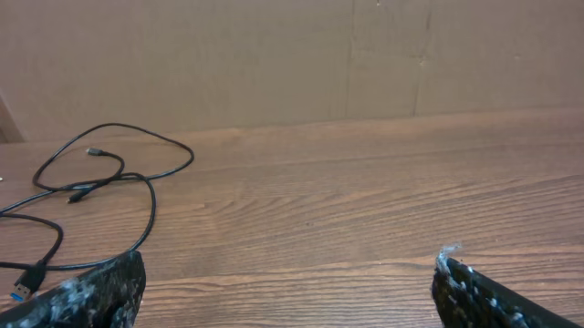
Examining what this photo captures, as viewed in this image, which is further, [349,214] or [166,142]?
[166,142]

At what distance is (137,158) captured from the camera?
521mm

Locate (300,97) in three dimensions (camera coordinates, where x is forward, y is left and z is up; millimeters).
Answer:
(599, -15, 136)

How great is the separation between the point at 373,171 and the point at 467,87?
33.7 cm

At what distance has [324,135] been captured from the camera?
56.5cm

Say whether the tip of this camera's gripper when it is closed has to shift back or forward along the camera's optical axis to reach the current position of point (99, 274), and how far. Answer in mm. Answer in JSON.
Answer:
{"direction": "back", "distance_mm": 21}

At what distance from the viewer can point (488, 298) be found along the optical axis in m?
0.070

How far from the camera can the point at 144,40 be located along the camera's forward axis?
0.529 meters

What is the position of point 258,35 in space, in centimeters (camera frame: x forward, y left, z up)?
(53.8, 6.2, 23.4)

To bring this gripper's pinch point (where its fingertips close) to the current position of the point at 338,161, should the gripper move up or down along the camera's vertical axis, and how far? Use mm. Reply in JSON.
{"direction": "up", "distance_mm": 38}

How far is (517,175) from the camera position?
16.65 inches

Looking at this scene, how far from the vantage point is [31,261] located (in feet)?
1.060

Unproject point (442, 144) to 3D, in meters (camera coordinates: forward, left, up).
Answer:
(0.515, -0.260, 0.035)

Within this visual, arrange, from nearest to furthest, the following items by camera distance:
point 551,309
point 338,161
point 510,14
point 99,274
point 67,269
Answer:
1. point 99,274
2. point 551,309
3. point 67,269
4. point 338,161
5. point 510,14

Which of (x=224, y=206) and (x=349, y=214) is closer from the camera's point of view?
(x=349, y=214)

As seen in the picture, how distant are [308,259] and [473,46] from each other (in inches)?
21.17

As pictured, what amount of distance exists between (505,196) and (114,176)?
562mm

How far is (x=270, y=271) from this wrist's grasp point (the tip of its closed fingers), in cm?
21.8

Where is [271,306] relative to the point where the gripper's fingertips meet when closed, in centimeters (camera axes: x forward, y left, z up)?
(17.0, 1.8, -9.4)

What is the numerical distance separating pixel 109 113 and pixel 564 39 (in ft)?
2.992

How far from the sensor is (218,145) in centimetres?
55.0

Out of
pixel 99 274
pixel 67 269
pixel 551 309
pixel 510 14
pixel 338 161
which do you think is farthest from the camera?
pixel 510 14

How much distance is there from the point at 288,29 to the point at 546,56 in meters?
0.521

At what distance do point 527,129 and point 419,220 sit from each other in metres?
0.374

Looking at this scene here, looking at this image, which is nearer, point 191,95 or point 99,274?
point 99,274

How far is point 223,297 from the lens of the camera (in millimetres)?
274

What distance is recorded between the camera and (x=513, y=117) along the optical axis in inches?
23.73
